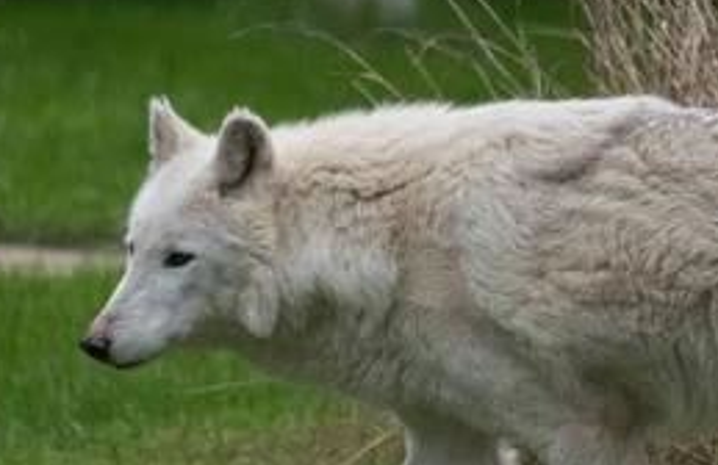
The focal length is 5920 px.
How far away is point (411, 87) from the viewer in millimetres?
24794

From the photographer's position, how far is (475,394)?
13.0 metres

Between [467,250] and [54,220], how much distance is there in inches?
506

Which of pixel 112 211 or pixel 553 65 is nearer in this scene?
pixel 553 65

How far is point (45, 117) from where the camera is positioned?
30.2m

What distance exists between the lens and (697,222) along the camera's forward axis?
12.6 m

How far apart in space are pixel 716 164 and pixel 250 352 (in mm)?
1460

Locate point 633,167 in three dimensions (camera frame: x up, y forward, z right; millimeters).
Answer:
(143, 12999, 603)

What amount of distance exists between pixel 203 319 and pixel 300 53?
20.8 metres

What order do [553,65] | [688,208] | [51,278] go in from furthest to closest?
1. [51,278]
2. [553,65]
3. [688,208]

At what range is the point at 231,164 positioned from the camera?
44.1ft

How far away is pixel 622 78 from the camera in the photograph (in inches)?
659

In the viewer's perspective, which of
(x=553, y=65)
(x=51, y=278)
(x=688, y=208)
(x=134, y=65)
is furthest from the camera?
(x=134, y=65)

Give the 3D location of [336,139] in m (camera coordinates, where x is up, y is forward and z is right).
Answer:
(0.22, 13.74, -0.05)

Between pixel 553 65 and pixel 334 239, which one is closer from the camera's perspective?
pixel 334 239

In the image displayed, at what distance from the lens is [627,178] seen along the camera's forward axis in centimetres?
1295

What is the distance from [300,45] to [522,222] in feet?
71.7

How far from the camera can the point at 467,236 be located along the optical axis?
1303 cm

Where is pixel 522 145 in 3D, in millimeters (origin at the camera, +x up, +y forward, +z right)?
(196, 13272, 367)

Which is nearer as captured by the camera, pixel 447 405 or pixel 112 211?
pixel 447 405

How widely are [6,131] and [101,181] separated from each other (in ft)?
7.63

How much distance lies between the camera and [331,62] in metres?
32.0

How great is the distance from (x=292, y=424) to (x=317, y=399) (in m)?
0.48
